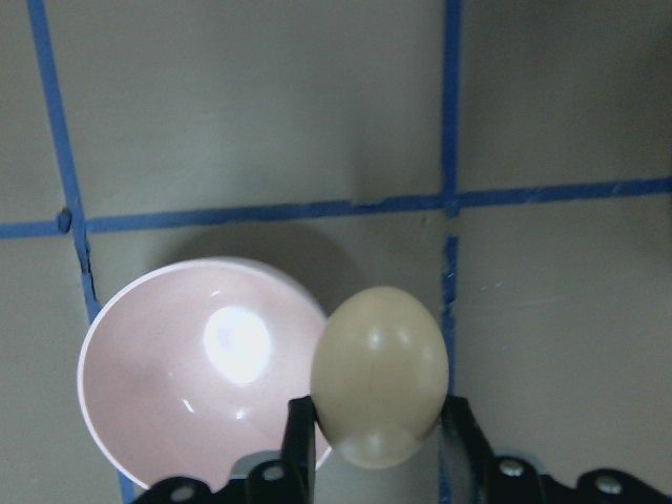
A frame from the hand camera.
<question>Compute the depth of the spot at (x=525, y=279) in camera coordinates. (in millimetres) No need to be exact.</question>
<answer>322</answer>
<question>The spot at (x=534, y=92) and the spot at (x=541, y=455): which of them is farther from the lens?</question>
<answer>spot at (x=541, y=455)</answer>
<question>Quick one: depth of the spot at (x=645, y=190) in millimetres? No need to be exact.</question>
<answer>306</answer>
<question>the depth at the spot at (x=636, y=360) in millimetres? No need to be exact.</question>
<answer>337</answer>
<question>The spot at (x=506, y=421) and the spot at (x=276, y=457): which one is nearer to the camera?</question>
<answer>spot at (x=276, y=457)</answer>
